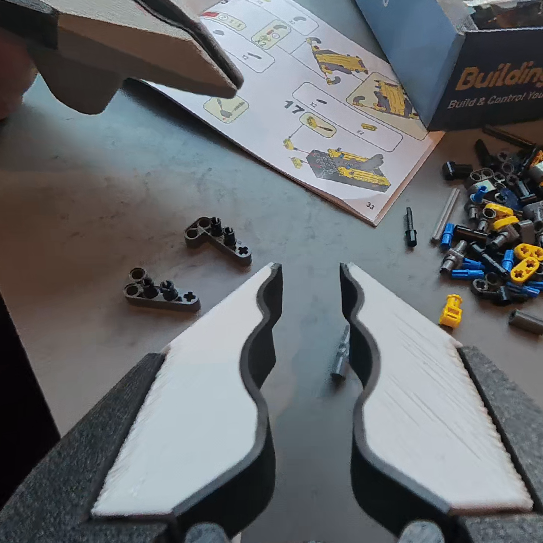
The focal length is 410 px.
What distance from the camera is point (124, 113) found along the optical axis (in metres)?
0.252

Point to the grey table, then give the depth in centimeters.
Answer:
(143, 164), 23.2 centimeters

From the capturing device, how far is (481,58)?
0.702 ft

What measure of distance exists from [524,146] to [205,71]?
0.197 m

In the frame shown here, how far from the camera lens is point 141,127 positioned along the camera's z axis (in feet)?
0.810

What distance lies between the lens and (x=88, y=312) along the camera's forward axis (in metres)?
0.185

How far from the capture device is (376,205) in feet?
0.716

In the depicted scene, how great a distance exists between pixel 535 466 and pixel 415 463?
2.0 cm

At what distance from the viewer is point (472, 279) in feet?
0.645

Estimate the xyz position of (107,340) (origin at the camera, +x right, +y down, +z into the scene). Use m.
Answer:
(-0.066, 0.030, 0.178)

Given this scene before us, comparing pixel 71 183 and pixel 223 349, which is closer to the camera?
pixel 223 349

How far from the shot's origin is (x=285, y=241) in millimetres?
208

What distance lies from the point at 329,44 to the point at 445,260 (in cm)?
17.5

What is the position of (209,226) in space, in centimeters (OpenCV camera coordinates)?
(-2.8, -2.0, 20.3)

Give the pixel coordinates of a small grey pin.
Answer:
(340,353)

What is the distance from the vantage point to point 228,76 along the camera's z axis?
0.183m

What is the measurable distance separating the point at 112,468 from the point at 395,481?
4.7cm
